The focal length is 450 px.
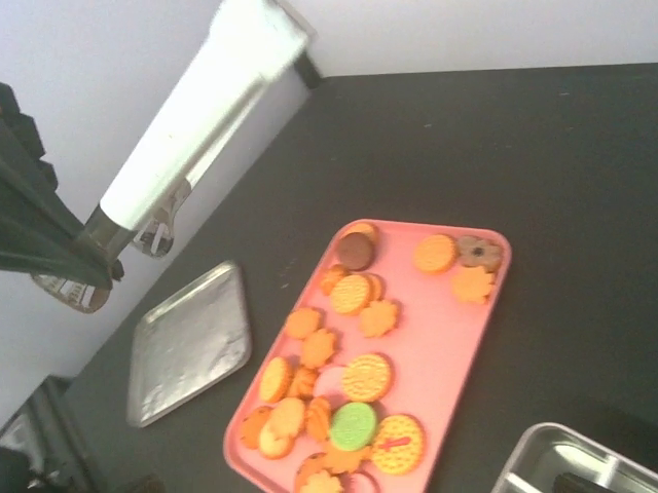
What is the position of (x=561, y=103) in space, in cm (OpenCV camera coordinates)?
(27.2, -16.8, 50.4)

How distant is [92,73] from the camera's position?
2.256ft

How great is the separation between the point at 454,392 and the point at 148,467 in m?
0.364

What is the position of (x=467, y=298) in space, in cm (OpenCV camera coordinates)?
(12.8, 4.8, 40.3)

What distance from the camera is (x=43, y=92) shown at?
65.6cm

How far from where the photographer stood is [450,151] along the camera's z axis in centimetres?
55.5

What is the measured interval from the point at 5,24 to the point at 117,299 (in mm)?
435

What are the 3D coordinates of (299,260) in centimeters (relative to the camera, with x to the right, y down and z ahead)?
(-3.7, 1.8, 58.7)

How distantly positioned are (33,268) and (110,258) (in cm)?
4.2

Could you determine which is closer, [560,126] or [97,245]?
[97,245]

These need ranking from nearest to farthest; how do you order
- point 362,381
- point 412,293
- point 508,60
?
point 362,381, point 412,293, point 508,60

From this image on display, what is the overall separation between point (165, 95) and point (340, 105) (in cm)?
29.8

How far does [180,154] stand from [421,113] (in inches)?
20.54

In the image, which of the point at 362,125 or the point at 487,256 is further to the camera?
the point at 362,125

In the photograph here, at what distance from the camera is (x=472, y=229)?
0.450m

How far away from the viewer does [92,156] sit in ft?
2.344

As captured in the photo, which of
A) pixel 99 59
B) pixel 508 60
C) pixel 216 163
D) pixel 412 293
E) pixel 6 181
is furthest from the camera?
pixel 216 163

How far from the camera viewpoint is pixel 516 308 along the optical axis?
38.7 cm

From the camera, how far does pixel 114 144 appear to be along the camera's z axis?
0.731m

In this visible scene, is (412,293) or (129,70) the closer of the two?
(412,293)

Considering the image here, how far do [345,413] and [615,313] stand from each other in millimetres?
240

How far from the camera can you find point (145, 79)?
0.737m

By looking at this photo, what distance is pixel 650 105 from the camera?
437 millimetres
